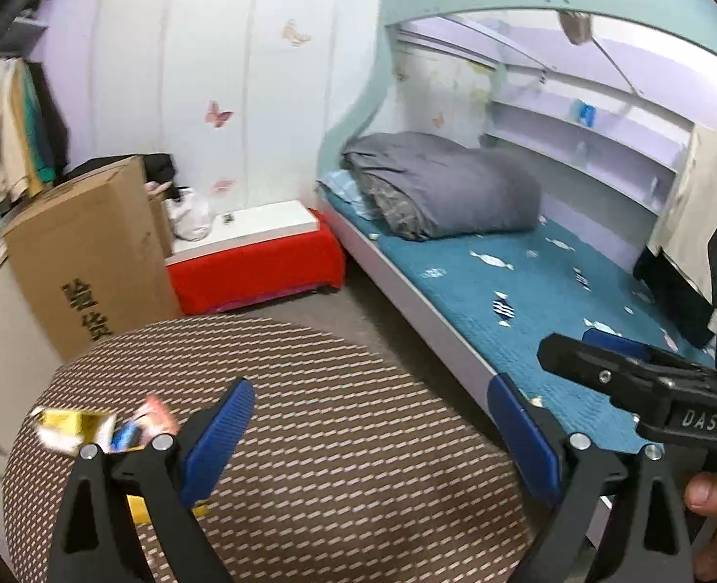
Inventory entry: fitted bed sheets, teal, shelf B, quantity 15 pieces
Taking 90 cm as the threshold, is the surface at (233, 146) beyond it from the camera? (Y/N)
Y

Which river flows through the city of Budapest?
The Danube flows through Budapest.

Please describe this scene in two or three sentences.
This is a lived-in room with a round table in front, covered in brown patterned material and holding a few colourful packets. Behind it are a large cardboard box, a low item draped in red cloth, and a bed with teal bedding under built-in shelves. Black gripper parts with blue pads reach in from the bottom and right edges.

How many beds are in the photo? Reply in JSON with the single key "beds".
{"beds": 1}

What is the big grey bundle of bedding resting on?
The grey bundle is resting on the bed.

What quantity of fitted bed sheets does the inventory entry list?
The entry lists 15 pieces.

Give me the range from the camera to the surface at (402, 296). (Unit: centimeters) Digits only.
101

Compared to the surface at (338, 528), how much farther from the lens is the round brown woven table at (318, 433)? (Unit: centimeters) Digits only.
7

